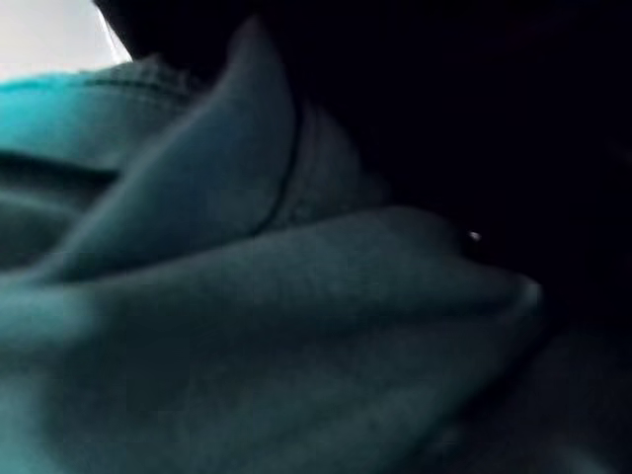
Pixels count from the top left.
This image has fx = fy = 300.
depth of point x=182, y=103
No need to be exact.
6 cm

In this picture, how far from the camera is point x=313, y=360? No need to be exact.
5 cm

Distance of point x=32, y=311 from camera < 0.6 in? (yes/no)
no

